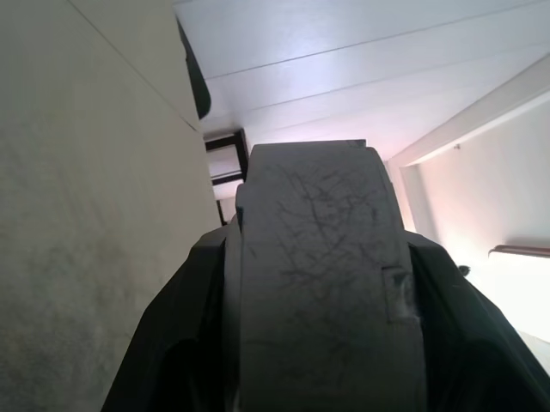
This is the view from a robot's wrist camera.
<question>Work out how far the grey wall at (x=112, y=206) is from the camera's viewpoint. Answer in a sentence.</question>
<answer>From where the picture was taken, the grey wall at (x=112, y=206) is about 8 inches away.</answer>
<question>At what distance from the camera does the point at (x=13, y=348) appear? Answer in a sentence.</question>
<answer>In camera coordinates, the point at (x=13, y=348) has a depth of 4 inches.</answer>
<question>When you look at this picture and think about how far things are from the camera, which would you say is nearer, the point at (x=327, y=18) or the point at (x=252, y=269)? Answer in a sentence.</question>
<answer>Of the point at (x=327, y=18) and the point at (x=252, y=269), nearest the camera position is the point at (x=252, y=269).</answer>
<question>Is it the point at (x=47, y=140) or the point at (x=124, y=264) that's farther from the camera? Answer in a sentence.</question>
<answer>In terms of distance to the camera, between the point at (x=47, y=140) and the point at (x=124, y=264) the larger belongs to the point at (x=124, y=264).</answer>
<question>please estimate depth for the point at (x=354, y=166)
Answer in a sentence.</question>
<answer>The range from the camera to the point at (x=354, y=166) is 3 inches.</answer>
<question>So is the point at (x=360, y=271) further from the camera than 2 inches, would you say? Return a boolean.</question>
<answer>true</answer>
